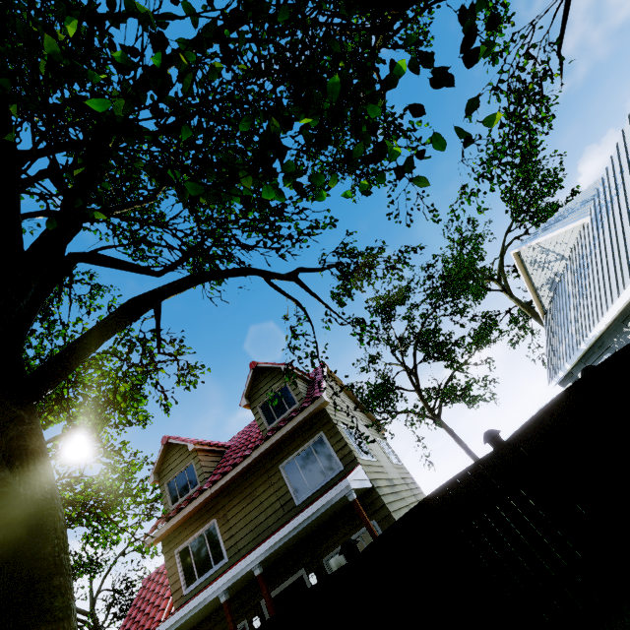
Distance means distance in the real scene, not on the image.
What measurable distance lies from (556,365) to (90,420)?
21.3 meters

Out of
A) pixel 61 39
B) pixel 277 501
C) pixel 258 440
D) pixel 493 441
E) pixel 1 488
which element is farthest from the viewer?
pixel 258 440

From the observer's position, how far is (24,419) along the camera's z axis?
146 inches

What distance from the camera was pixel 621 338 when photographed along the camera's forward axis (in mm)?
11672

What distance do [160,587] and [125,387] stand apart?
1222cm

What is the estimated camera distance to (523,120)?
795 cm

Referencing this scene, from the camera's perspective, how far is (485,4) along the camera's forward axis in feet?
8.19

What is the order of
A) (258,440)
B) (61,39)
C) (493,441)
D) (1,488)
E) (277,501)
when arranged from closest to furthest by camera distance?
(61,39), (1,488), (493,441), (277,501), (258,440)

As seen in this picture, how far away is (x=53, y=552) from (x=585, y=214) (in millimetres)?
18356

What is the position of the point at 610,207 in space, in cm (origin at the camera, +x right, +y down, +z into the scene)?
(980, -357, 1044)

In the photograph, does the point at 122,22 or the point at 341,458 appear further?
the point at 341,458

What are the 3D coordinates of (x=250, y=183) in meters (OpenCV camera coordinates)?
(-0.51, -1.03, 2.48)

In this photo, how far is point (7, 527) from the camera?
296 centimetres

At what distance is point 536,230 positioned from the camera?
18297 mm

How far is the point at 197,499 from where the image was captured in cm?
1133

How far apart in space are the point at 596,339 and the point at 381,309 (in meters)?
9.57

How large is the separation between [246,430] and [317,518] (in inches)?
313

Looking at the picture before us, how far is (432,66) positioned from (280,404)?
11205mm

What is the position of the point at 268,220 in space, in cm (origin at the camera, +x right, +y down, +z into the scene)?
(-113, -229, 761)

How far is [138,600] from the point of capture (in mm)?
14328

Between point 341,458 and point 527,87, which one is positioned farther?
point 341,458

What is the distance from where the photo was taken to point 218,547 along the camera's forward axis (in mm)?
10844

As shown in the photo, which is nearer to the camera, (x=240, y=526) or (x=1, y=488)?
(x=1, y=488)
